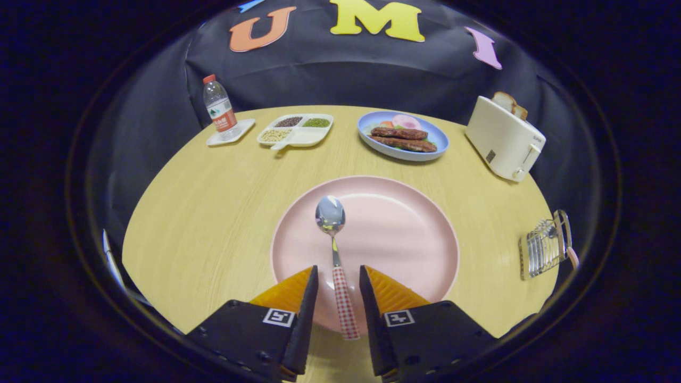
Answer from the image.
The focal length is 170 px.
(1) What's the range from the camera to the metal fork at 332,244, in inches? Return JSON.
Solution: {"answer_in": null}
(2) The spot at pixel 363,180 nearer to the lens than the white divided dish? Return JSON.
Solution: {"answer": true}
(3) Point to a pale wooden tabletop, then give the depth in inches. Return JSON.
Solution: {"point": [213, 213], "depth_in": 8}
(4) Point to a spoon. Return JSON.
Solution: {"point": [334, 239]}
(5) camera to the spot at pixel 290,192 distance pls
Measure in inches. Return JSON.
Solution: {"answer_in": 9}
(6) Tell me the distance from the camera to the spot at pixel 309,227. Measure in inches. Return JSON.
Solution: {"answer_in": 8}
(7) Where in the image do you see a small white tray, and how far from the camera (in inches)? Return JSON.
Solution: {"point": [245, 128], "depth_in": 15}
